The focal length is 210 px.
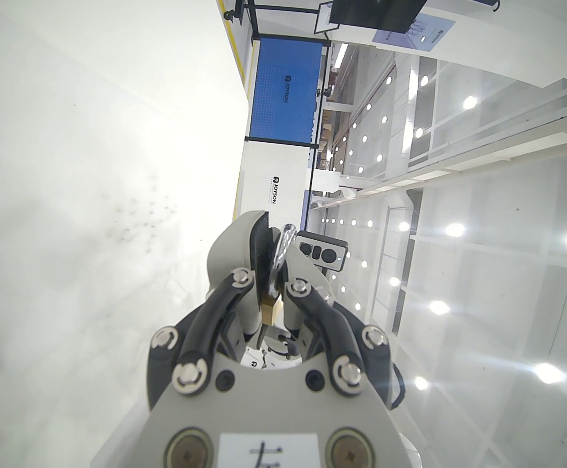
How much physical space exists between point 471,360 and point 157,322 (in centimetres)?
572.2

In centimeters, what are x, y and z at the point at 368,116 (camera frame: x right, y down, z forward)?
(271.8, -343.7, 605.6)

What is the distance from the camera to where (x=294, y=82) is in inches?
110.64

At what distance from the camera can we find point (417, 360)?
4749 millimetres

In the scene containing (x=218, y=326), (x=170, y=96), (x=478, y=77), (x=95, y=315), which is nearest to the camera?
(x=218, y=326)

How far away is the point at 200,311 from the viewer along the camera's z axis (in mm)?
81

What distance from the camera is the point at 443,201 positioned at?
452.2cm

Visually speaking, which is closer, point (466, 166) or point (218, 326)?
point (218, 326)

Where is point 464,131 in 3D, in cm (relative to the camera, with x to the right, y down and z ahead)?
(361.9, -196.1, 380.1)

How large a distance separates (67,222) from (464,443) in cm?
664.6

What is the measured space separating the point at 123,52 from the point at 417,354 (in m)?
6.455

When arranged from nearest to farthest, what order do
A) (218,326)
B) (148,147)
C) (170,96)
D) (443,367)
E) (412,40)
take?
(218,326), (148,147), (170,96), (412,40), (443,367)

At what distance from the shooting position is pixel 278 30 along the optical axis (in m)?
2.682

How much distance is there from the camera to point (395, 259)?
212.26 inches

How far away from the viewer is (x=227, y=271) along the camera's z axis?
0.356 ft

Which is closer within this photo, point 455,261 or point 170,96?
point 170,96

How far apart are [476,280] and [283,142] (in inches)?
172.92

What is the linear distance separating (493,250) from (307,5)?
480.3 centimetres

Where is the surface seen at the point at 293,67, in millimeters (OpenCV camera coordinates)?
(239, -2263, 2787)

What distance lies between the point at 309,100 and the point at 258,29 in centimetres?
116.6

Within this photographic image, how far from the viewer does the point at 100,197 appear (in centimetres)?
16.7

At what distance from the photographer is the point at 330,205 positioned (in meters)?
7.295

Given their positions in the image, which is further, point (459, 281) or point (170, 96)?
point (459, 281)
